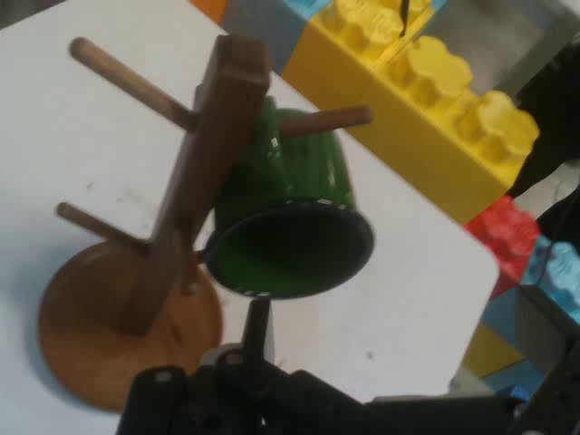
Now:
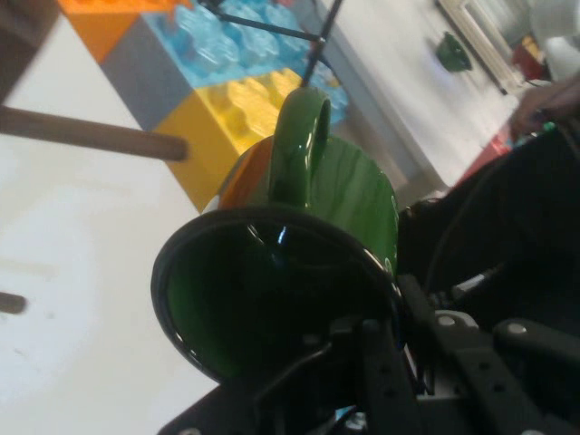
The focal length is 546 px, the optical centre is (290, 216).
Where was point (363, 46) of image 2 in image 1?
out of view
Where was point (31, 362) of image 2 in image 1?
hidden
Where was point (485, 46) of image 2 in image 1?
out of view
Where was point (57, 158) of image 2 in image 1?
hidden
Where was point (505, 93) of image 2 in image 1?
out of view
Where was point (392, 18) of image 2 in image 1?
out of view
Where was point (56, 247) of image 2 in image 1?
hidden
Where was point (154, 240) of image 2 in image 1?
hidden
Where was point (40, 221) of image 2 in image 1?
hidden
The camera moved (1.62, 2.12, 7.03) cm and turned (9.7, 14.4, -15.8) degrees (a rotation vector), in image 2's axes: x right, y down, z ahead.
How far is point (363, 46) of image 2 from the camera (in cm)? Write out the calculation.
In image 1: out of view, so can't triangulate
Estimated depth ≈ 131.1 cm
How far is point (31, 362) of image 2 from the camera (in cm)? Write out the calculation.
In image 1: hidden, so can't triangulate
Estimated depth ≈ 42.3 cm
